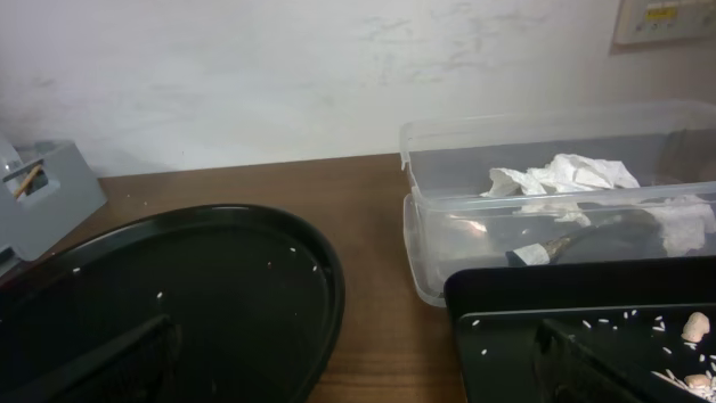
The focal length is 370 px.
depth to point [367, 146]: 24 in
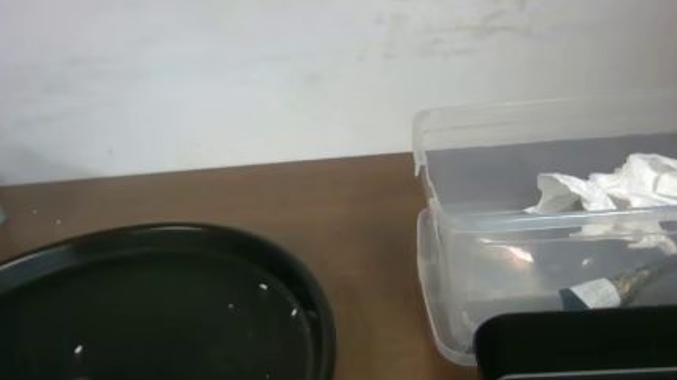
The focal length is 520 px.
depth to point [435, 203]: 11 in
